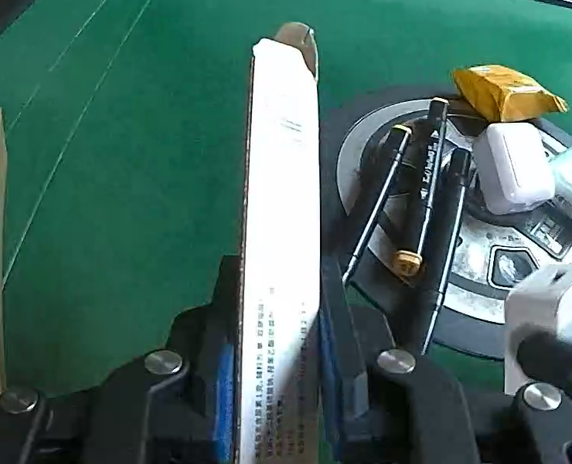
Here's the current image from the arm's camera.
(1) Am I right that the spot at pixel (117, 330) is closer to the camera than the spot at pixel (79, 216), or not?
Solution: yes
(2) Which one is closer to the lens, the spot at pixel (177, 258) or the spot at pixel (268, 23), in this image? Answer in a sentence.
Solution: The spot at pixel (177, 258) is closer to the camera.
(3) Camera distance of the spot at pixel (518, 274)? Tell me briefly.
Solution: Estimated at 22.7 cm.
